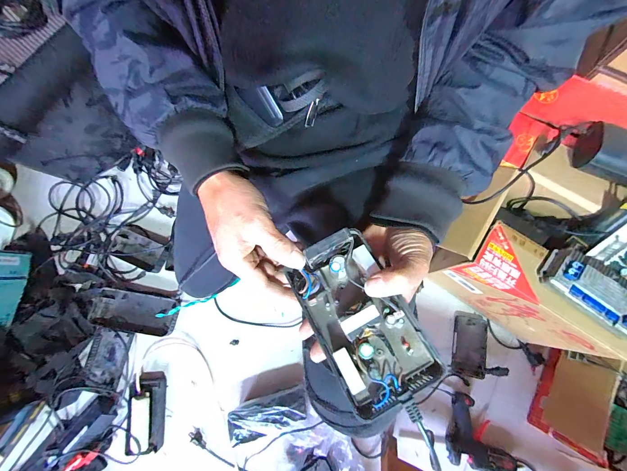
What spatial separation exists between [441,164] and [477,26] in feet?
0.385

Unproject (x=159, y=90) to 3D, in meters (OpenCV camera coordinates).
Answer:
(-0.143, -0.135, 0.264)

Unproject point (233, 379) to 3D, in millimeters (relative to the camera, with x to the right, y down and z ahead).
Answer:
(-213, 381, 752)

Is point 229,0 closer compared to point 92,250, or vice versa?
point 229,0

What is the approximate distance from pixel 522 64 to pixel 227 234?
322mm

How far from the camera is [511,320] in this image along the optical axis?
26.64 inches

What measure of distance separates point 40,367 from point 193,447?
418 mm

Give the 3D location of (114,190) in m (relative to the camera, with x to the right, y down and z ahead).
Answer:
(-0.604, -0.138, 0.863)

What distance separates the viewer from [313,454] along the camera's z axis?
2.191 ft

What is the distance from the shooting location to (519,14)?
0.754 ft

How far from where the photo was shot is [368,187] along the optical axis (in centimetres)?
38.2

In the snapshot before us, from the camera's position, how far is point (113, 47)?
10.15 inches

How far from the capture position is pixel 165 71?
272 millimetres

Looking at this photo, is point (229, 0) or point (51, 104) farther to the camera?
point (51, 104)

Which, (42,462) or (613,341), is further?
(42,462)

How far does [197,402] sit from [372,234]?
2.297ft

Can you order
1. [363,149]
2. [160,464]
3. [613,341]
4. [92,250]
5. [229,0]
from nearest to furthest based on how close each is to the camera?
[229,0] → [363,149] → [613,341] → [160,464] → [92,250]

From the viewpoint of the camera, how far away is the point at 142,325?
76.3 cm

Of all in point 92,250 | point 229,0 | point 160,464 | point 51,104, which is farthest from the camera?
point 92,250

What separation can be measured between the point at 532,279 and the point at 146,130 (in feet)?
2.191

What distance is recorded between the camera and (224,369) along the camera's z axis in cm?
76.1

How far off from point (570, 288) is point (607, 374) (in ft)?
0.802

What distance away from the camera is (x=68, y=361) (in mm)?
719
